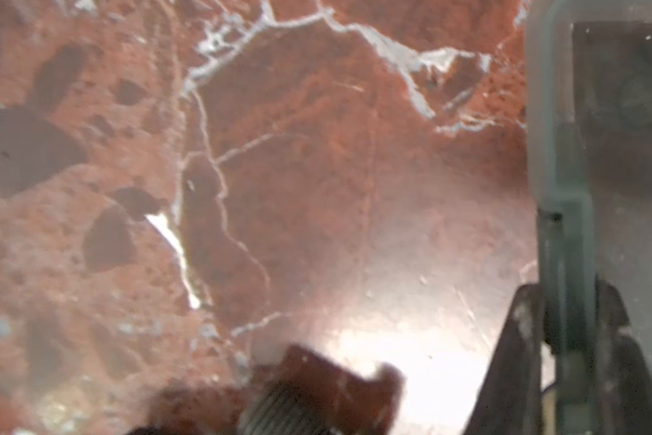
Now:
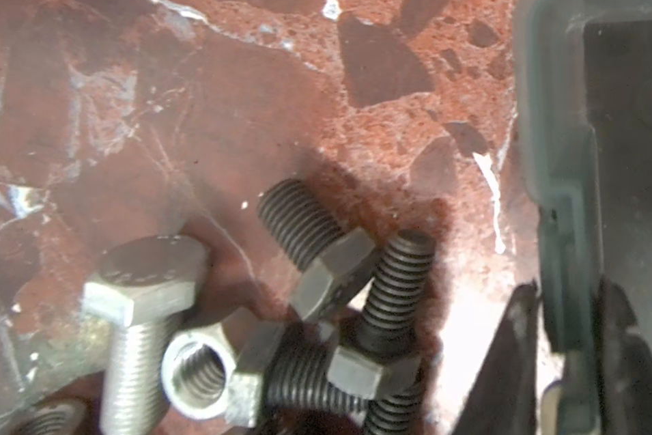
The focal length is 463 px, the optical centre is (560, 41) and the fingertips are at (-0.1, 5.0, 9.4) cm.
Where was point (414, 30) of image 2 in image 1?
[53, 103]
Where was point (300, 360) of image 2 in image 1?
out of view
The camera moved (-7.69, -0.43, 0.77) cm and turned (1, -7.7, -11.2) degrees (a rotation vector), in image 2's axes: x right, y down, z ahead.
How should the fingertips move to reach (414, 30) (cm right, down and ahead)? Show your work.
Same point in image 1: (53, 103)
Lens distortion: small
Corrected for the turn = (53, 103) rotated by (-1, 7.7, 11.2) degrees = (170, 21)
Parallax in x = 170 − 414 = -244 px
Pixels from centre = 170 − 560 = -390 px
Depth = (focal length × move right − pixels from centre × move ahead) ÷ parallax = (463 × (-7.69) − (-390) × 0.77) ÷ (-244) = (-3560.47 − (-300.3)) ÷ (-244) = -3260.17 ÷ (-244) = 13.4 cm
Right of the camera = (x − centre x) × depth ÷ focal length = (414 − 560) × 13.4 ÷ 463 = -4.2 cm
Down from the camera = (y − centre y) × depth ÷ focal length = (30 − 41) × 13.4 ÷ 463 = -0.3 cm
From the fingertips = (right, down, depth) − fingertips = (-4.2, -0.3, 13.4) − (-0.1, 5.0, 9.4) = (-4.1, -5.3, 4.0) cm
Would closing now pinch that exact spot? no
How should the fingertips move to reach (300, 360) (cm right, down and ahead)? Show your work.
Same point in image 1: out of view, so can't triangulate
Depth by eye ≈ 12.9 cm
Right of the camera ≈ -7.3 cm
Down from the camera ≈ 8.3 cm
From the fingertips = (right, down, depth) − fingertips = (-7.3, 8.3, 12.9) − (-0.1, 5.0, 9.4) = (-7.2, 3.3, 3.5) cm
Would closing now pinch that exact spot? no
